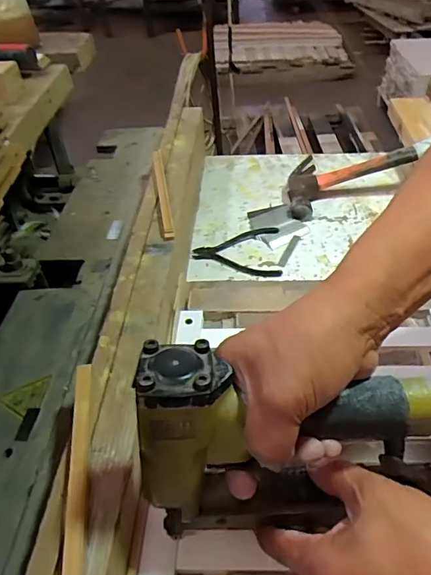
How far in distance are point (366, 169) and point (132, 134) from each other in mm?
368

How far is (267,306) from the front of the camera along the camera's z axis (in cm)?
49.4

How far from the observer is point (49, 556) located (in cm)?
29.2

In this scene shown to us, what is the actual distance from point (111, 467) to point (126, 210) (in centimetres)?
35.2

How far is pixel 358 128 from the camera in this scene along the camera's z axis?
234.9cm

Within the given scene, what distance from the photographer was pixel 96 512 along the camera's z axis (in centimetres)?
31.2

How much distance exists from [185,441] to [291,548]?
0.089 meters

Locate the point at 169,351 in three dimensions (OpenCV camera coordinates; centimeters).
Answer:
(-2.6, 3.5, 27.0)

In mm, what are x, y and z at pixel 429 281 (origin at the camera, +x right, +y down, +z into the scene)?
(124, -3, 269)

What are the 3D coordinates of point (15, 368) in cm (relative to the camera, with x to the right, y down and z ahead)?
(-17.6, 7.1, 43.6)

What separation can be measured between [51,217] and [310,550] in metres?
0.581

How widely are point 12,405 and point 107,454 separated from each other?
0.123 m

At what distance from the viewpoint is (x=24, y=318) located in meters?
0.482

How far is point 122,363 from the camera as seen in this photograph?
0.390 metres

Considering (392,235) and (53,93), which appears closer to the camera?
(392,235)

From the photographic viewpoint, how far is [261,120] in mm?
2348

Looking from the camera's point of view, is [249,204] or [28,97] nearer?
[28,97]

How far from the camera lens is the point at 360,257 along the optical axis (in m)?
0.264

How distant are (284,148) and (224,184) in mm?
1514

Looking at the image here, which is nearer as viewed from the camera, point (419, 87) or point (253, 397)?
point (253, 397)

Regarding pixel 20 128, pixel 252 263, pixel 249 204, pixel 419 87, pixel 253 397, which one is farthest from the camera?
pixel 419 87

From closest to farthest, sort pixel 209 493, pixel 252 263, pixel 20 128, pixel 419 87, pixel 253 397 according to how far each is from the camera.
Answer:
pixel 253 397, pixel 209 493, pixel 20 128, pixel 252 263, pixel 419 87

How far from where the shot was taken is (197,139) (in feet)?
2.196
